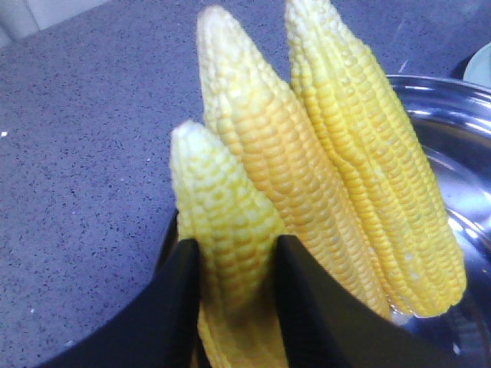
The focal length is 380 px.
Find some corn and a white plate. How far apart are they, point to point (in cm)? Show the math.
Corn: at (360, 120), depth ≈ 15.2 cm
White plate: at (478, 70), depth ≈ 36.0 cm
Gap in the image plane ≈ 19.0 cm
Depth gap = 36.0 - 15.2 = 20.8 cm
Total distance = √(gap in the image plane² + depth gap²) = √(19.0² + 20.8²) = 28.2 cm
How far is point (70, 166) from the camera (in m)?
0.328
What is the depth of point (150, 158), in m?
0.333
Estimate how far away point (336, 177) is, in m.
0.155
